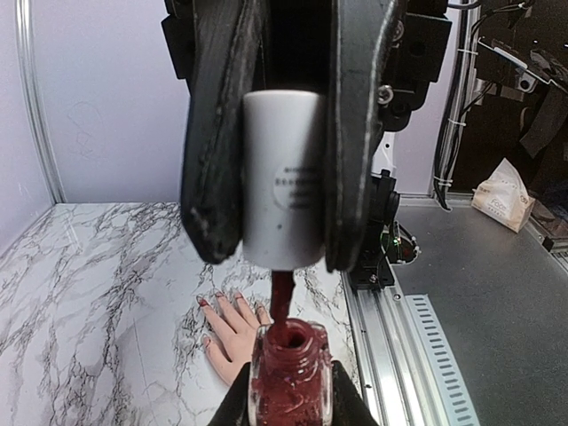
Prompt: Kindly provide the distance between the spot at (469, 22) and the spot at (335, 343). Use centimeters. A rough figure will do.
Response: Just about 66 cm.

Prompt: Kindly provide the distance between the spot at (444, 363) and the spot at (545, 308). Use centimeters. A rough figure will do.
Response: Just about 25 cm.

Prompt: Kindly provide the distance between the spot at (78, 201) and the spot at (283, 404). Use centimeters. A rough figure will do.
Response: Just about 87 cm.

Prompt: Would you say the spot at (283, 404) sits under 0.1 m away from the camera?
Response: yes

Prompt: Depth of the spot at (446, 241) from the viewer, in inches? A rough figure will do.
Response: 21 in.

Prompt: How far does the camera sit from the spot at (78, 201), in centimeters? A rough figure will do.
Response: Somewhere near 70 cm.

